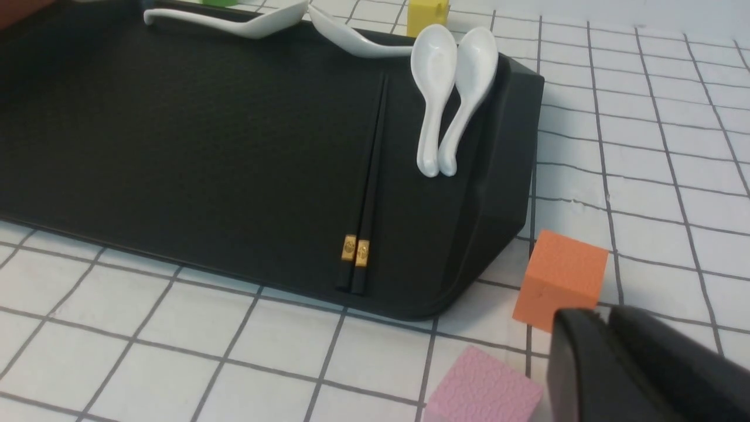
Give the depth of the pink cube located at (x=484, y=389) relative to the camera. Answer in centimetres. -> The pink cube located at (x=484, y=389) sits about 21.1 cm away.
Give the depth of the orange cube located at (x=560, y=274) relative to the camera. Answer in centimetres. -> The orange cube located at (x=560, y=274) sits about 24.8 cm away.
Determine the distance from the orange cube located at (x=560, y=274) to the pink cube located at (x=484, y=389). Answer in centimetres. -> Roughly 7.0 cm in a straight line.
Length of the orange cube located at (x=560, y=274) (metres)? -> Looks like 0.049 m.
